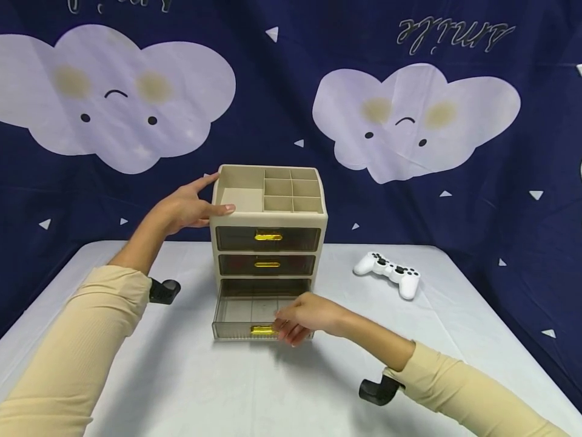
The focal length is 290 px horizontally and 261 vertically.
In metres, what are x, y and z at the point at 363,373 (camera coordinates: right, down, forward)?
(0.130, 0.310, 0.514)

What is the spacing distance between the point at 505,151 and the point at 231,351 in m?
0.72

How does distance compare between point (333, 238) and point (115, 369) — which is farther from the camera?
point (333, 238)

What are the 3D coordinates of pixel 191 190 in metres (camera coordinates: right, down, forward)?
(-0.160, -0.050, 0.458)

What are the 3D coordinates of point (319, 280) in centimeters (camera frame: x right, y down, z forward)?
(7.0, 16.9, 70.3)

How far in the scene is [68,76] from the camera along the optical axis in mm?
518

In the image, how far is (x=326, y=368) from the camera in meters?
0.52

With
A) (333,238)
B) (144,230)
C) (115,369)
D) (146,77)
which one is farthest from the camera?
(333,238)

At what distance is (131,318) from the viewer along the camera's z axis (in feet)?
0.98

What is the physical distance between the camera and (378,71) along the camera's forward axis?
1.809ft

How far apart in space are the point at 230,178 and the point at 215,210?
0.532ft

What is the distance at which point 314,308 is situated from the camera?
0.43 metres

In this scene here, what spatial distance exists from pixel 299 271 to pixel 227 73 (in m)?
0.46

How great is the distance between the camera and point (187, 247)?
2.462ft

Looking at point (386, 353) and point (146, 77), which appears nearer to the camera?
point (386, 353)

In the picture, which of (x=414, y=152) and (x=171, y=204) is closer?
(x=171, y=204)

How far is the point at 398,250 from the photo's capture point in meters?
0.86

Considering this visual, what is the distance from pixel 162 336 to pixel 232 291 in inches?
6.34

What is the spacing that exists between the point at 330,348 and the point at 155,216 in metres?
0.42

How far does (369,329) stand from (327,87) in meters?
0.50

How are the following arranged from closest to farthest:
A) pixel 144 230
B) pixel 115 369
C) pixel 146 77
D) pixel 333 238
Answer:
pixel 144 230 → pixel 115 369 → pixel 146 77 → pixel 333 238

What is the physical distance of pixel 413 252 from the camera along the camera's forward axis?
33.93 inches

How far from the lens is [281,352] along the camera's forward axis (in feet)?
1.75
